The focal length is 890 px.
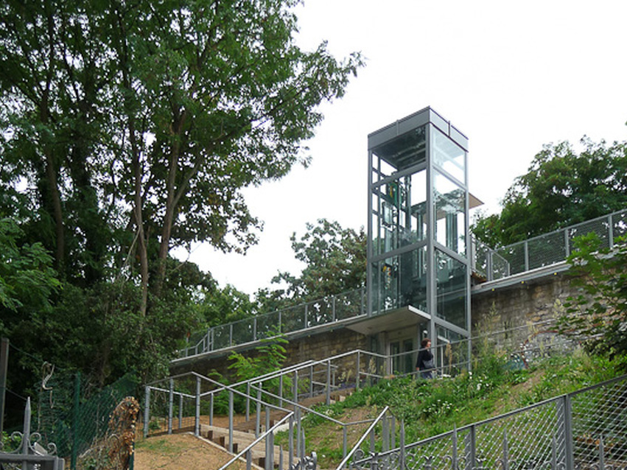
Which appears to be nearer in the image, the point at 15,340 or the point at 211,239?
the point at 15,340

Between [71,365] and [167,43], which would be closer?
[71,365]

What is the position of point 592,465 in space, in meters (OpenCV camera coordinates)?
(2.38, 1.97, 7.60)

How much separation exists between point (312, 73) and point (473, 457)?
48.6 feet

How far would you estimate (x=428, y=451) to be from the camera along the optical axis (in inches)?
441

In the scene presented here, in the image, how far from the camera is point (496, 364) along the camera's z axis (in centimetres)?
1649

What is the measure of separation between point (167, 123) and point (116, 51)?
2.34 meters

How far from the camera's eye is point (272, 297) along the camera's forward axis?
119 ft

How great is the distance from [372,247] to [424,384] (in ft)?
18.5

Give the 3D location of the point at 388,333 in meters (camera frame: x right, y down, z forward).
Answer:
(1.86, 2.43, 22.07)

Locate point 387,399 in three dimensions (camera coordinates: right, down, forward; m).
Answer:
(1.37, 3.06, 16.57)

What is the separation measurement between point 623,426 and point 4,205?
14.0 m

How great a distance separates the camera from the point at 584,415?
9.75 m

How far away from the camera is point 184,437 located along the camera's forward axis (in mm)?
14834

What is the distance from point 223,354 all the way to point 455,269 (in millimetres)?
8868

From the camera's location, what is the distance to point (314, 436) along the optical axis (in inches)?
602

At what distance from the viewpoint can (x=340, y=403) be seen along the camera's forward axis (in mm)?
17436

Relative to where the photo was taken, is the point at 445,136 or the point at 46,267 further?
the point at 445,136

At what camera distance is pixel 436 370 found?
1865cm

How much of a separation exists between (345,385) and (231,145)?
650cm

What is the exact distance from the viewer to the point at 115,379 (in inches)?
692
